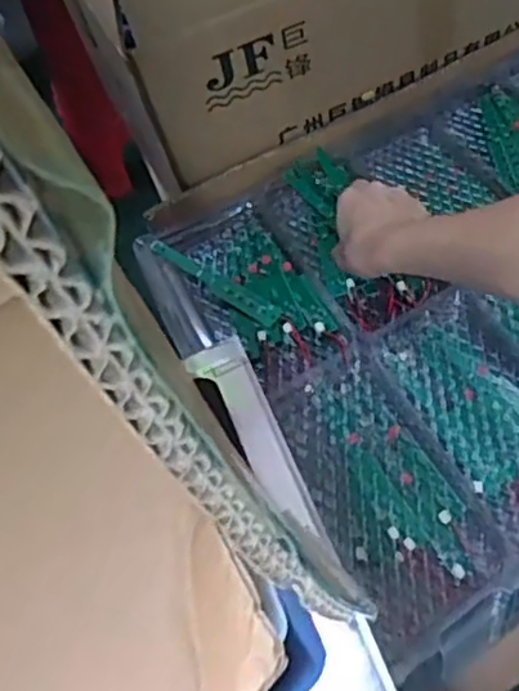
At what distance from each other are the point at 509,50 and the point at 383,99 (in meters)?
0.160

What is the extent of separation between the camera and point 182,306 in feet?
2.277

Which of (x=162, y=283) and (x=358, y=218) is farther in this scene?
(x=162, y=283)

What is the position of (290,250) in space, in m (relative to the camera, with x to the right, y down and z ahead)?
(0.029, -0.091, 0.708)

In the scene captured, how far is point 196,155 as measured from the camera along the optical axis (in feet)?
2.302

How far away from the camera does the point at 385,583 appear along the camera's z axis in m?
0.567

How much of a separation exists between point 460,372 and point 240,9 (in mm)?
358

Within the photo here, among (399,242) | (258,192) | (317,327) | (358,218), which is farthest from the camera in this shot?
(258,192)

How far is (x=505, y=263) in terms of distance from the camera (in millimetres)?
422

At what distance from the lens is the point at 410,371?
0.632 m

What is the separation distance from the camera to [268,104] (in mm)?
680

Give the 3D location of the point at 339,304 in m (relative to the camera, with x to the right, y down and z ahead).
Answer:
(0.071, -0.038, 0.666)

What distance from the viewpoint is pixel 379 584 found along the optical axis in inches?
22.30

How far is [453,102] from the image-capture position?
2.485ft

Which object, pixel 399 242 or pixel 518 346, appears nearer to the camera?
pixel 399 242

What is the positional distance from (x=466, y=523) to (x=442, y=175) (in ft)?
1.100

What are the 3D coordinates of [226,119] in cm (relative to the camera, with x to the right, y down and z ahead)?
(-3.3, -21.0, 67.5)

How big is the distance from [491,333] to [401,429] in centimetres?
11.5

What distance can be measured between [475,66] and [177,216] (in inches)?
14.09

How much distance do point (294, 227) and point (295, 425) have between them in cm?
20.2

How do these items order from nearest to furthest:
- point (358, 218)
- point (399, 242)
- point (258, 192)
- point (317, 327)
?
point (399, 242) < point (358, 218) < point (317, 327) < point (258, 192)

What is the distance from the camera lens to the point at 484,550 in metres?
0.561

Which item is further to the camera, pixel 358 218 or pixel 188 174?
pixel 188 174
